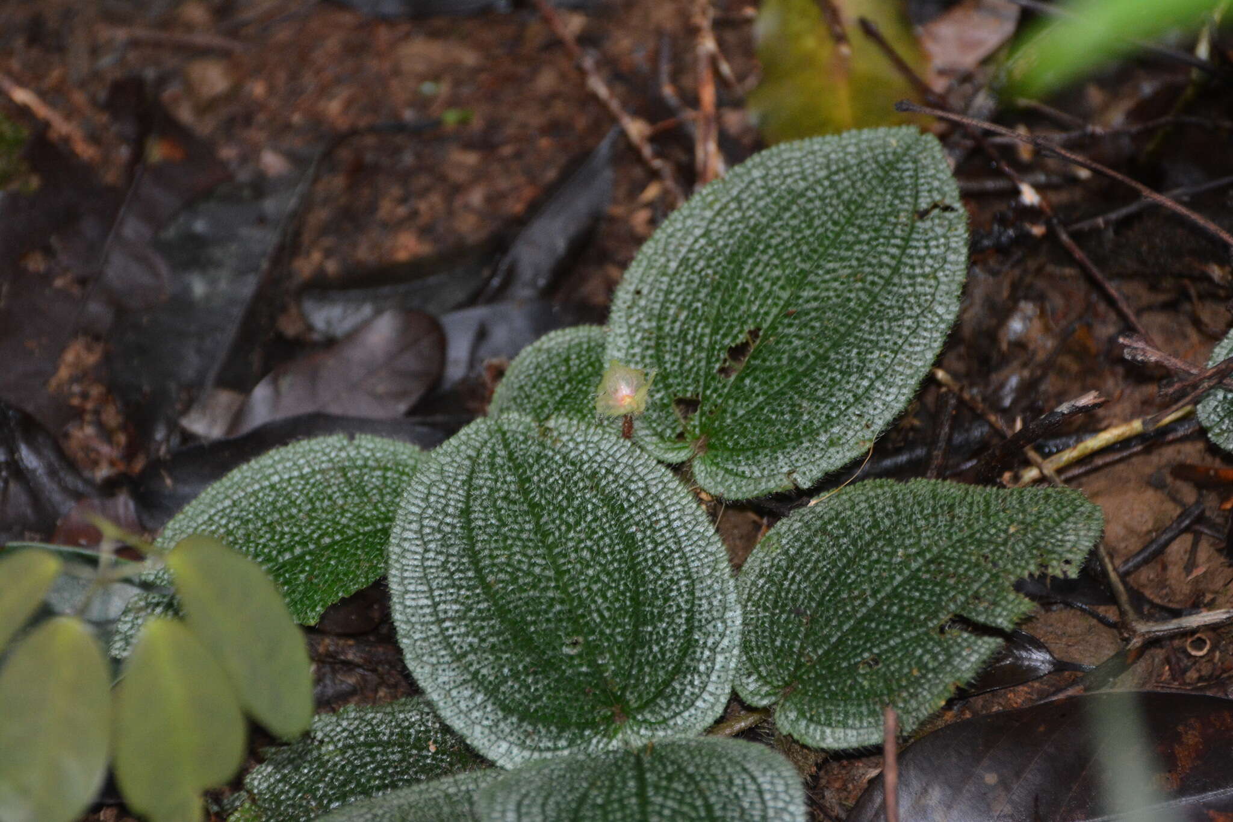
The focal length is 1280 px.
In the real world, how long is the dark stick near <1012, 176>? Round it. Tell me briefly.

It's 9 centimeters long.

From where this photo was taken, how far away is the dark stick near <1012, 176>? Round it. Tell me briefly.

The camera is 27 centimeters from the dark stick near <1012, 176>.

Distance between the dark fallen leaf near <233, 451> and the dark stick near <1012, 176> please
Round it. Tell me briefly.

Around 18 centimeters, point to point.

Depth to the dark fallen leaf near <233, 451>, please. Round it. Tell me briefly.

It's 28 centimeters away.

